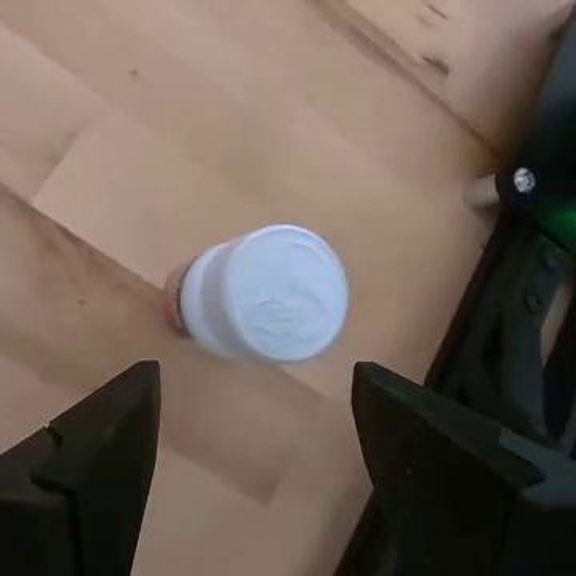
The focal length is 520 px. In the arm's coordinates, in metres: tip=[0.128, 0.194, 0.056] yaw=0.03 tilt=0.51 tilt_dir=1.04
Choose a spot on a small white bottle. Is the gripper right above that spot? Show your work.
Small white bottle: pixel (258, 296)
Where the gripper would land: (184, 357)
Error right in the image ≈ 0.000 m
Error up in the image ≈ 0.018 m
Image right, in the arm's axes = (cos(yaw), sin(yaw)) = (cos(0.03), sin(0.03)) = (1.000, 0.030)
Image up, in the arm's axes = (-sin(yaw), cos(yaw)) = (-0.030, 1.000)
Move = error right * image right + error up * image up = 0.000 * (1.000, 0.030) + 0.018 * (-0.030, 1.000) = (-0.001, 0.018) m
New position = tip + move = (0.128, 0.194) + (-0.001, 0.018) = (0.127, 0.212) m
Distance to move = sqrt((-0.001)^2 + 0.018^2) = 0.018 m
Lined up (within 0.02 m)? 0.018 < 0.02, so yes
